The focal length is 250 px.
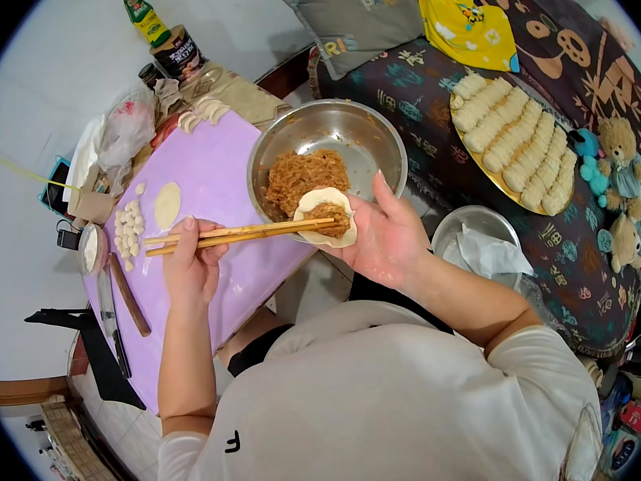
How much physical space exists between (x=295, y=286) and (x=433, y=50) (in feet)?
3.25

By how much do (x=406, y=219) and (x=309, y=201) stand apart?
0.11 meters

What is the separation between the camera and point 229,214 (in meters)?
0.46

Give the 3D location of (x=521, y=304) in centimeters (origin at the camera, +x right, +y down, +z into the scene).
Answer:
(26.2, 8.5, 23.6)

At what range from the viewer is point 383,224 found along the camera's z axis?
9.85 inches

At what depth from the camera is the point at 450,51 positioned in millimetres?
548

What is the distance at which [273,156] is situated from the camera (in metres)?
0.42

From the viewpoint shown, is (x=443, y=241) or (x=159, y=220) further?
(x=443, y=241)

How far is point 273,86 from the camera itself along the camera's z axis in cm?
100.1

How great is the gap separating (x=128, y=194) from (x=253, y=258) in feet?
1.41

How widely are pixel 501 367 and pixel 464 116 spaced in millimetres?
531

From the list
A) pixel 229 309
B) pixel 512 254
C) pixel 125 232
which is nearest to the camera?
pixel 229 309

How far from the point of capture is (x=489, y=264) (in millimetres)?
567

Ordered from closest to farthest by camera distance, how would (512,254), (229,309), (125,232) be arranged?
1. (229,309)
2. (125,232)
3. (512,254)

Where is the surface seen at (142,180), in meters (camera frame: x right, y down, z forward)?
(-0.456, -0.153, 0.499)

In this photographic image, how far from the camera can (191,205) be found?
1.536 ft

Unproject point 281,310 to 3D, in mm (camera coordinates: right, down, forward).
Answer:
(-153, 271, 933)

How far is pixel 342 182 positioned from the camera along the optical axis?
15.80 inches

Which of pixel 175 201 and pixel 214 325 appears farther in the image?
pixel 175 201

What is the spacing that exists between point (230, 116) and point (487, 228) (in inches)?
30.16

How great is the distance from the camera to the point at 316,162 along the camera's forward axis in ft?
1.30

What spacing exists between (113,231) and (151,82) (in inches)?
18.50
